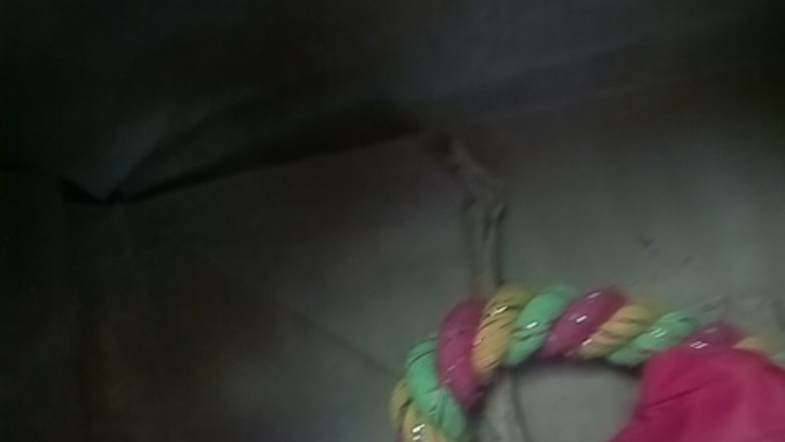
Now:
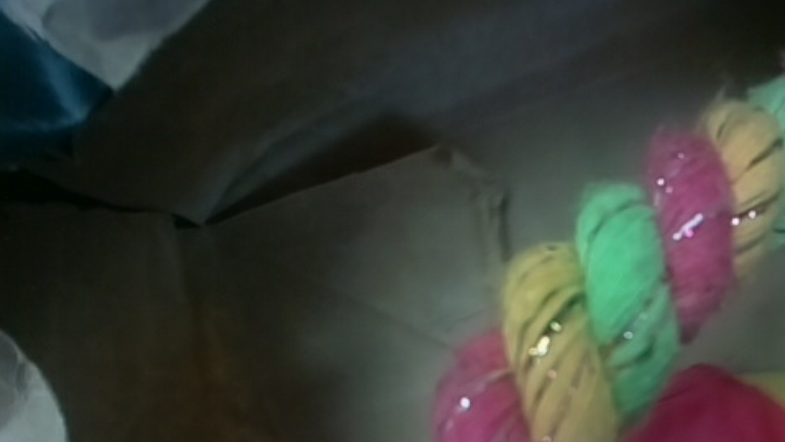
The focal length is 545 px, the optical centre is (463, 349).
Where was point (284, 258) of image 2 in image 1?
[219, 255]
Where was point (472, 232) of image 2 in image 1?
[459, 247]
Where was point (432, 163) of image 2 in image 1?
[419, 158]
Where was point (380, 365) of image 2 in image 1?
[327, 402]
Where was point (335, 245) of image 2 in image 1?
[286, 245]
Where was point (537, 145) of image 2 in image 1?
[548, 152]
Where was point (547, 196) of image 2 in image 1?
[555, 214]
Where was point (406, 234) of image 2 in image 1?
[377, 240]
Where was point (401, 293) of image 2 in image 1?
[363, 313]
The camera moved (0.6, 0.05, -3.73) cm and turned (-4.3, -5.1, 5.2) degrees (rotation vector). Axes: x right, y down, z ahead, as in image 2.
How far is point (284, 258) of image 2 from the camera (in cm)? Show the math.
In image 1: (219, 255)
Lens distortion: small
With the camera's turn undone = (219, 255) rotated by (4.3, 5.1, -5.2) degrees = (263, 236)
Disparity in y = 236 - 258 = -22 px
Pixels from centre = 236 - 349 = -113 px
Depth = (focal length * move down - pixels from centre * move ahead) / disparity = (545 * 0.05 - (-113) * (-3.73)) / (-22) = (27.25 - 421.49) / (-22) = -394.24 / (-22) = 17.9 cm
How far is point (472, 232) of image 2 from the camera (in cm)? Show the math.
In image 1: (459, 247)
Lens distortion: small
With the camera's turn undone = (459, 247) rotated by (4.3, 5.1, -5.2) degrees = (497, 202)
Disparity in y = 202 - 232 = -30 px
Pixels from centre = 202 - 349 = -147 px
Depth = (focal length * move down - pixels from centre * move ahead) / disparity = (545 * 0.05 - (-147) * (-3.73)) / (-30) = (27.25 - 548.31) / (-30) = -521.06 / (-30) = 17.4 cm
